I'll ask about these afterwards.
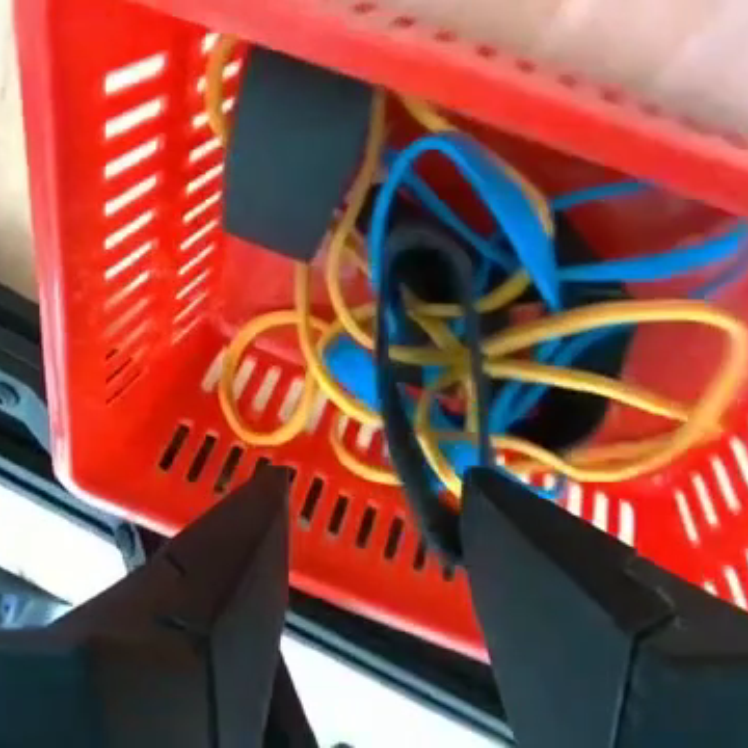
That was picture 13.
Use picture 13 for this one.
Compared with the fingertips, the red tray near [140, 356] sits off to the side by 4.8 cm to the left.
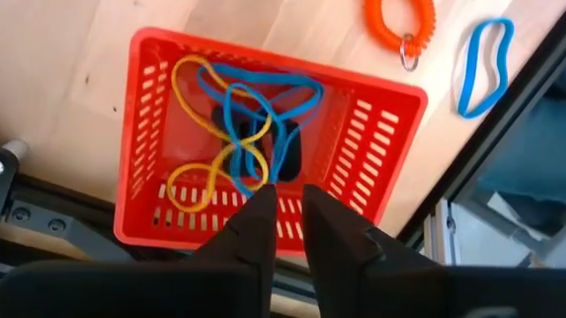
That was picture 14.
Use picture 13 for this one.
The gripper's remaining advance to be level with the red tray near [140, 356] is 4.5 cm.
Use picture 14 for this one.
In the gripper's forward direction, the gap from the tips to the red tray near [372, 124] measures 10.0 cm.
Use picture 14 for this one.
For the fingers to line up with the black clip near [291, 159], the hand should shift 1.2 cm to the right.
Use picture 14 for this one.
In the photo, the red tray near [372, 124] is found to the right of the gripper.
